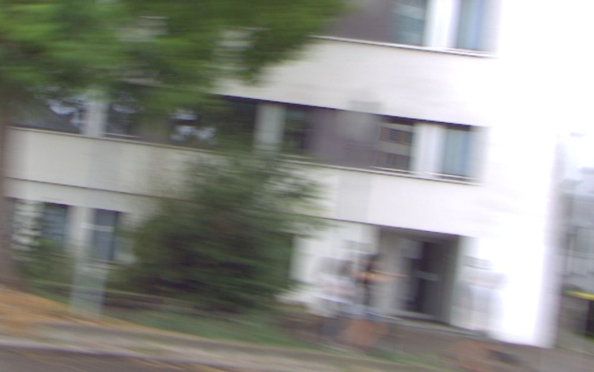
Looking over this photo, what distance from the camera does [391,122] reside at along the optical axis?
16556 mm

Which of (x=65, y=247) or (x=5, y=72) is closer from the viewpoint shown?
(x=5, y=72)

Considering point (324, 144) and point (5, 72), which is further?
point (324, 144)

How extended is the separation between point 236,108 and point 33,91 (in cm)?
1017

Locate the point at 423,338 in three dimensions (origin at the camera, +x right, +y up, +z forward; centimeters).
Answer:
(288, -341, 1476)

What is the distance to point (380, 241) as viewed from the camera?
18420mm

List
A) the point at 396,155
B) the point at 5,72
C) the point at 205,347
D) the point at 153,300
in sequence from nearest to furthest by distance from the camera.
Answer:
the point at 5,72, the point at 205,347, the point at 153,300, the point at 396,155

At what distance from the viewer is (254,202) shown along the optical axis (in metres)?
11.6

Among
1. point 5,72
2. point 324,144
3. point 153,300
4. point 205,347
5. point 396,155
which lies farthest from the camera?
point 396,155

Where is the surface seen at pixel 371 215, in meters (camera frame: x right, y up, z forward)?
(1.81, -0.73, 15.98)

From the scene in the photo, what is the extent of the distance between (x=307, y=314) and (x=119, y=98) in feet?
23.1

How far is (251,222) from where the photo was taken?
11.5m

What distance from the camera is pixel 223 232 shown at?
37.7 feet

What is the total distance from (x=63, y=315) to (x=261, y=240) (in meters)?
4.99

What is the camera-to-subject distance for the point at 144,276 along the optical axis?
11.9 metres

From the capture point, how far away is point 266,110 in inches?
638

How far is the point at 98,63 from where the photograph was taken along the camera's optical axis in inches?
234

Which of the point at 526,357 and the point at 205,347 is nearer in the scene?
the point at 205,347

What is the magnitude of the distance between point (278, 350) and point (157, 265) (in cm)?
460

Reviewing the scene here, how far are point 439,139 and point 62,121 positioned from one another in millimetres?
13428

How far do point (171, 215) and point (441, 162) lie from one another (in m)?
7.28

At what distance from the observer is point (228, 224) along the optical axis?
40.1 ft

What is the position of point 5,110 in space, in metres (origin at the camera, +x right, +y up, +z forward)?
(-3.67, 0.93, 7.53)
